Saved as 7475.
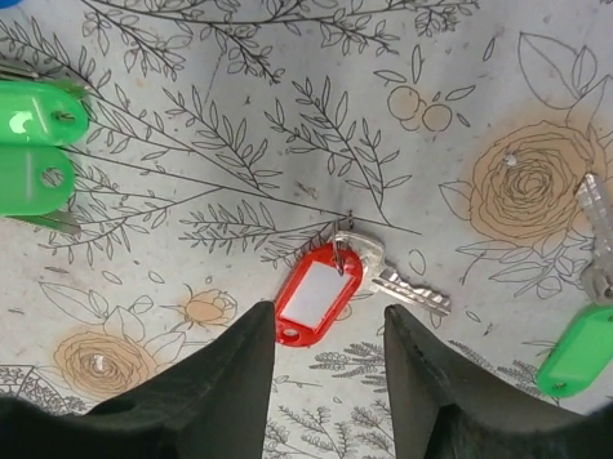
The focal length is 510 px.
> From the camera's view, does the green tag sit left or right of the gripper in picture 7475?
right
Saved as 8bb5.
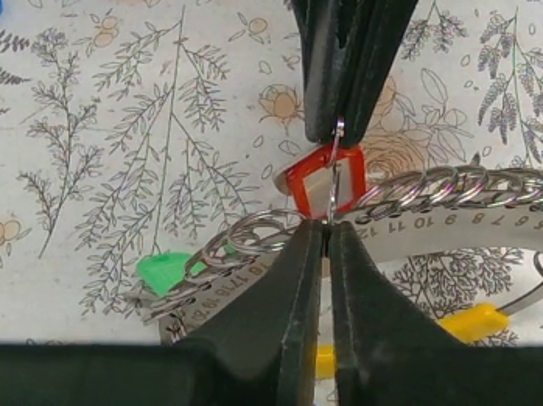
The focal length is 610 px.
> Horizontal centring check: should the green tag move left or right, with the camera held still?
right
